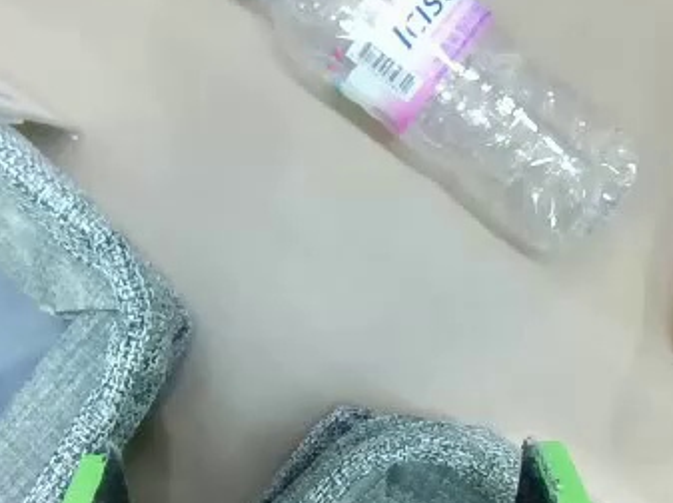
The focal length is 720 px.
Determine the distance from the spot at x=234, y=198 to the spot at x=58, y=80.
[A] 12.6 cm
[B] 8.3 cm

B

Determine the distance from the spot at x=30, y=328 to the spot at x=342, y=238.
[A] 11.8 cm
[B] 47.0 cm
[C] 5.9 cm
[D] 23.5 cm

A

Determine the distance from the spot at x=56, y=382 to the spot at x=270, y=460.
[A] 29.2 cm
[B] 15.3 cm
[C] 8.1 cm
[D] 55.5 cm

C

